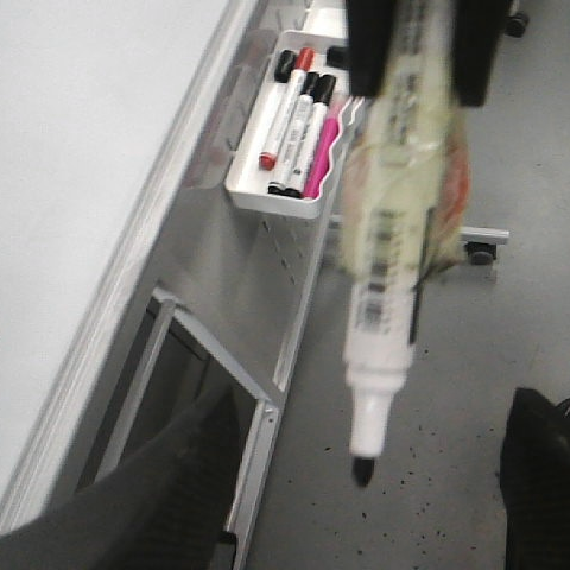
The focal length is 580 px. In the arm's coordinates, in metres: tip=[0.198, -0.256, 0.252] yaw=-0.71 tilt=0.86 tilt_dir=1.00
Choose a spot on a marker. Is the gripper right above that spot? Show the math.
Marker: pixel (384, 296)
Going straight down, the gripper lands at: (372, 431)
Offset right in the image ≈ 0.003 m
Offset up in the image ≈ 0.022 m
Image right, in the arm's axes = (cos(yaw), sin(yaw)) = (cos(-0.71), sin(-0.71)) = (0.758, -0.652)
Image up, in the arm's axes = (-sin(yaw), cos(yaw)) = (0.652, 0.758)
Move = offset right · image right + offset up · image up = 0.003 · (0.758, -0.652) + 0.022 · (0.652, 0.758) = (0.017, 0.015) m
New position = tip + move = (0.198, -0.256) + (0.017, 0.015) = (0.215, -0.241) m
Distance to move = √(0.017² + 0.015²) = 0.023 m
Lined up (within 0.02 m)? 0.023 ≥ 0.02, so no
